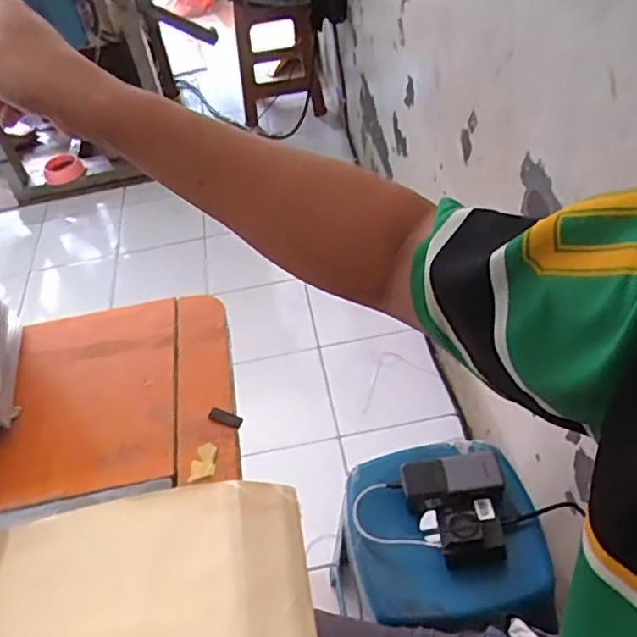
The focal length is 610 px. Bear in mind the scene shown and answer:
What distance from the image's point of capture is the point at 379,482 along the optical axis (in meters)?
0.846

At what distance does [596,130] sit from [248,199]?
394 millimetres

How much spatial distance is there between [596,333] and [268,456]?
4.293 ft

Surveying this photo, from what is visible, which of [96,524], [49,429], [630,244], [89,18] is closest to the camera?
[630,244]

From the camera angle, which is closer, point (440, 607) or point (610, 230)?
point (610, 230)

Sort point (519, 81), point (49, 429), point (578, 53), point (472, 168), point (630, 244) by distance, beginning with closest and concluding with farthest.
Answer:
point (630, 244) → point (49, 429) → point (578, 53) → point (519, 81) → point (472, 168)

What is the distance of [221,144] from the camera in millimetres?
452

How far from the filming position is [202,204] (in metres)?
0.469

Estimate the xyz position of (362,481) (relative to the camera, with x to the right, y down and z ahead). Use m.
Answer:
(0.061, 0.228, 0.853)

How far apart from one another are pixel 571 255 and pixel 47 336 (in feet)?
1.757

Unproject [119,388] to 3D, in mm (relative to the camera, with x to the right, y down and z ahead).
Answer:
(-190, 67, 583)

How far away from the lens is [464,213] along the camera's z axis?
37.9 cm

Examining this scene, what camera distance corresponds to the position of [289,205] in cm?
45.8

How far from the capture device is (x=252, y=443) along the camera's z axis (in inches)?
108.85

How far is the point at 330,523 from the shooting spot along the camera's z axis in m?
1.500

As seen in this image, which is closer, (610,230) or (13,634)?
(610,230)

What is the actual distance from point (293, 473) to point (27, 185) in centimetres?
188.4

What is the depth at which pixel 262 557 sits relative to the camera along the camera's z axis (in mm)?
451

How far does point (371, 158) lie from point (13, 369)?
5.232 feet

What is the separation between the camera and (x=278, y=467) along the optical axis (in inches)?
60.07

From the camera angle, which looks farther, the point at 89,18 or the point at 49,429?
the point at 89,18

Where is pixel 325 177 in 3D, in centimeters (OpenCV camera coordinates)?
(0.5, -10.3, 44.7)

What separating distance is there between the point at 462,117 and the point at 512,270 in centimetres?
82.9
